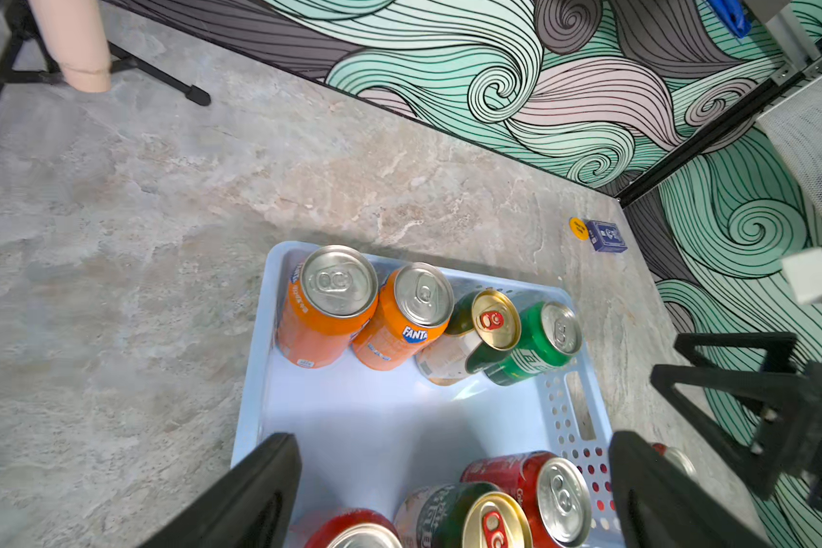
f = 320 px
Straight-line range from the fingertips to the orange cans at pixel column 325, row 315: 151 millimetres.
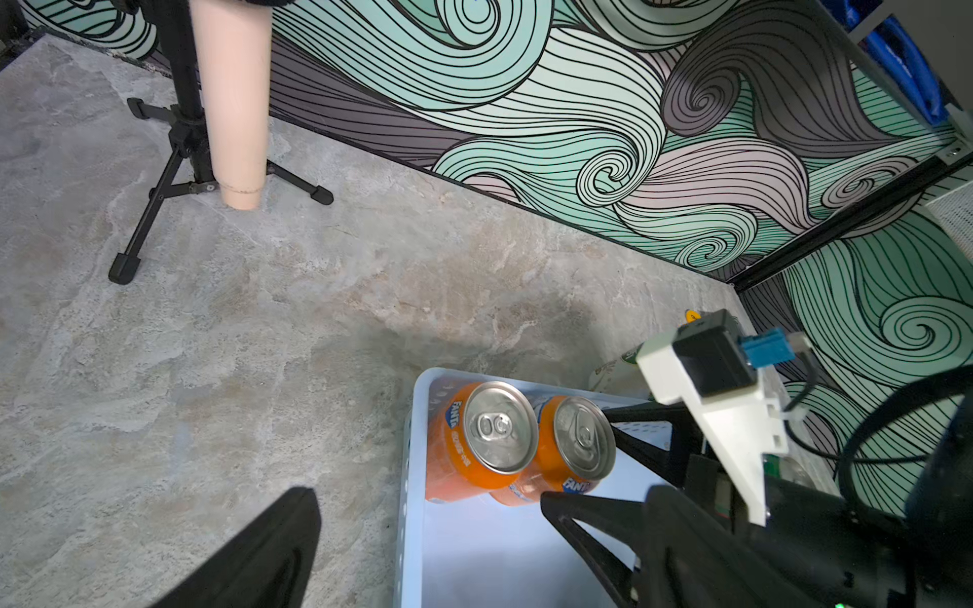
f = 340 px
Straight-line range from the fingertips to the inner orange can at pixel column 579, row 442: 160 millimetres.
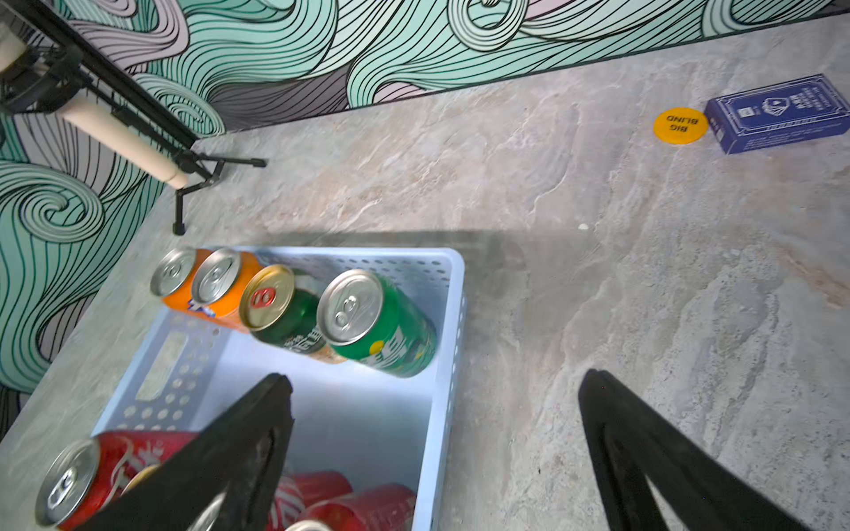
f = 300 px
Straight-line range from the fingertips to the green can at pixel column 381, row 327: 122 millimetres.
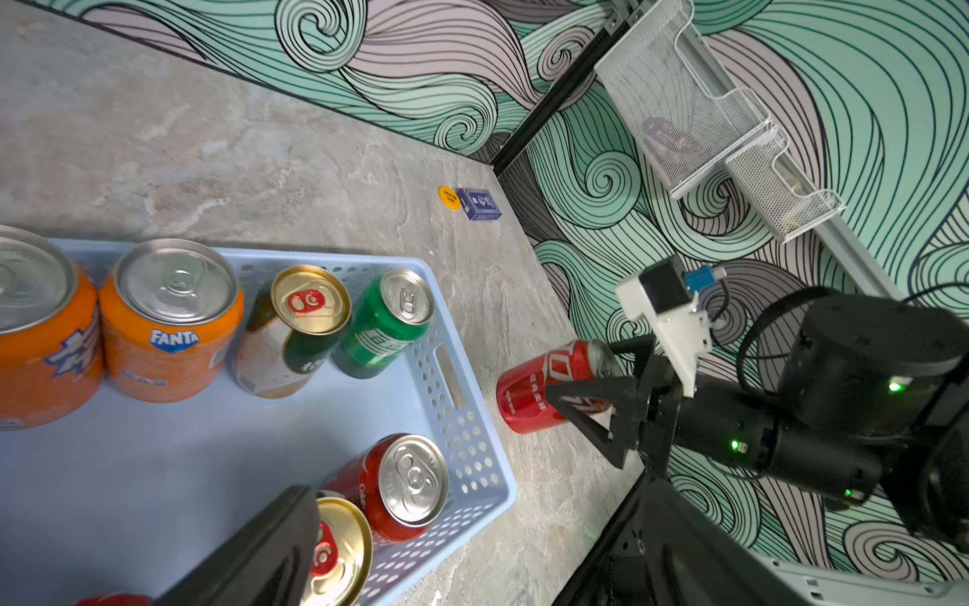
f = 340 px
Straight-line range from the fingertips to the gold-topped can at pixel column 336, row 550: 132 millimetres.
